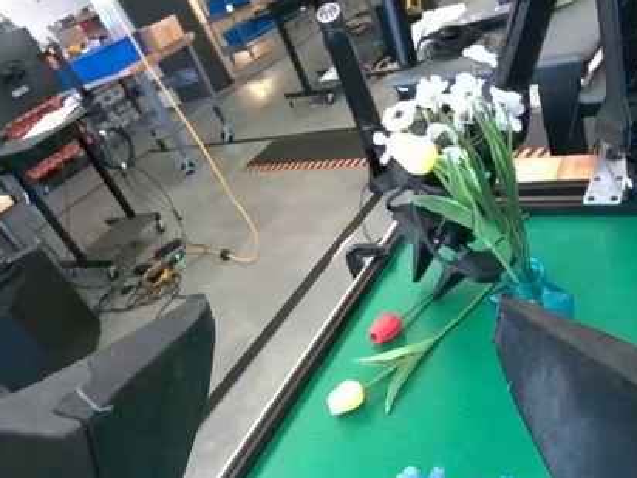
**Question:** What distance separates the surface at x=161, y=8 from the surface at x=316, y=64? Give it in metres. A rough figure will do. Answer in JSON.
**Answer:** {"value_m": 1.6}

**Question:** What's the camera depth reading for the surface at x=6, y=384? Give it in metres. A rough figure will do. Answer in JSON.
**Answer:** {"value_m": 2.2}

**Question:** Can you measure the surface at x=6, y=384 to the surface at x=303, y=192? Give it in metres. A rough figure will do. Answer in JSON.
**Answer:** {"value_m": 1.9}

**Question:** how far is the surface at x=518, y=104 from the surface at x=74, y=228 in real life
Give it in metres. A rough figure will do. Answer in JSON.
**Answer:** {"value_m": 4.2}

**Question:** Tell me the distance from the viewpoint to the surface at x=316, y=64. Give it in metres. A rough figure will do. Answer in JSON.
**Answer:** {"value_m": 5.1}

**Question:** Quick one: how much further out is the surface at x=303, y=192 than the surface at x=614, y=93? Give it in metres. A rough figure will do. Answer in JSON.
**Answer:** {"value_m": 2.6}

**Question:** Could you figure out which of the surface at x=161, y=8 and the surface at x=518, y=104 is farther away? Answer in JSON.
**Answer:** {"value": "surface at x=161, y=8"}

